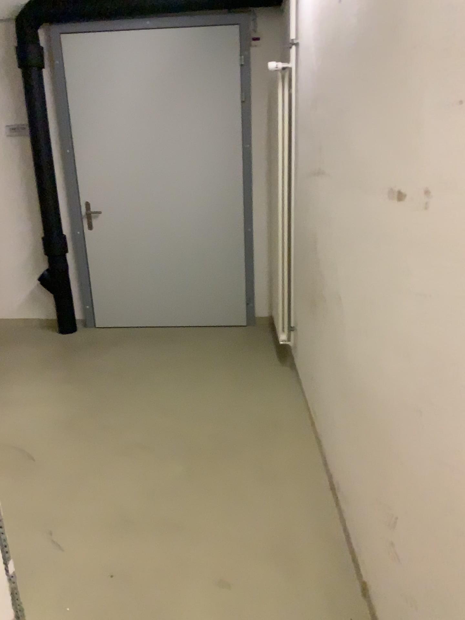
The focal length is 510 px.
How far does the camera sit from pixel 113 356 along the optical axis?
12.8 ft

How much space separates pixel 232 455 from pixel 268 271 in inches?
79.0

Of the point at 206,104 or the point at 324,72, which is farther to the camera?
the point at 206,104

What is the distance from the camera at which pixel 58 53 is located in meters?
3.84

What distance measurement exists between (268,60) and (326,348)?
251cm

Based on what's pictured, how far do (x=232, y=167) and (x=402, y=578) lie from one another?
329 cm

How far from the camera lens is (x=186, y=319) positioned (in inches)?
174

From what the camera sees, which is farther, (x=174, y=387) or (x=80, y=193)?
(x=80, y=193)

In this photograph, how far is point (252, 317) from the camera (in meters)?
4.42

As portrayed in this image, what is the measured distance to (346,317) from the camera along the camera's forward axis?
6.31 ft

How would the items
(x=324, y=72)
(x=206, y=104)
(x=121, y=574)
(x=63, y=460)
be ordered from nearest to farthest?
(x=121, y=574), (x=324, y=72), (x=63, y=460), (x=206, y=104)

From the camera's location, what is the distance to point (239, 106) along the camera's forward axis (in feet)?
12.8

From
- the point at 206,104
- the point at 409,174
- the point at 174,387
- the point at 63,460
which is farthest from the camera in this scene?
the point at 206,104

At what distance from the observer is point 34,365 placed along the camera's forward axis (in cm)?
376

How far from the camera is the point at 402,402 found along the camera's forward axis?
1292 mm

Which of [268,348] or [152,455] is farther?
[268,348]

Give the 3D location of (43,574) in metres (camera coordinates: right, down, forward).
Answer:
(-0.68, 0.98, 1.84)

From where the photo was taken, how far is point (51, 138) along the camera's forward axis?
402 cm

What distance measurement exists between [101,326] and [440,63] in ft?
12.8

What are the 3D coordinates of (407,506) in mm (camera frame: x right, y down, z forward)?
(438, 507, 1269)

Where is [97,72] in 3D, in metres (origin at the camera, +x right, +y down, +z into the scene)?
(-1.03, -1.76, 3.88)

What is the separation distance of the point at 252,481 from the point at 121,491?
1.96ft

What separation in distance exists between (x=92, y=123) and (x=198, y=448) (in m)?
2.73
